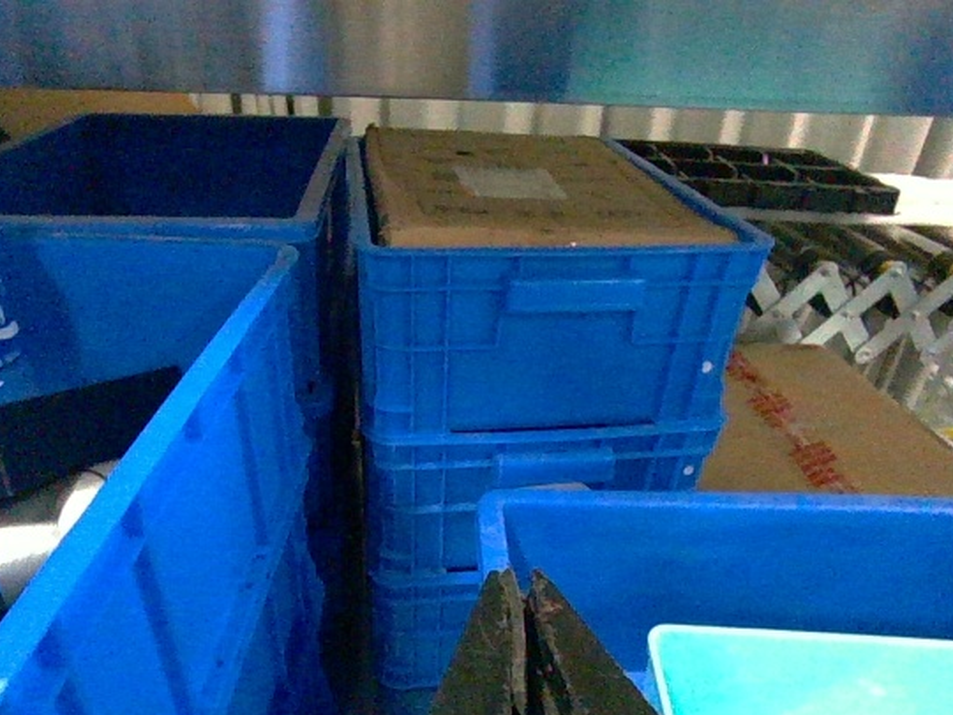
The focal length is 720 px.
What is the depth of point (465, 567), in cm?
68.2
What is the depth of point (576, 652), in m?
0.081
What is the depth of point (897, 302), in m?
1.082
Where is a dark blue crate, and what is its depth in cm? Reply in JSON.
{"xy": [484, 339], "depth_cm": 55.2}
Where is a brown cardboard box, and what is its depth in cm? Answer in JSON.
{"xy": [449, 189], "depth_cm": 66.1}
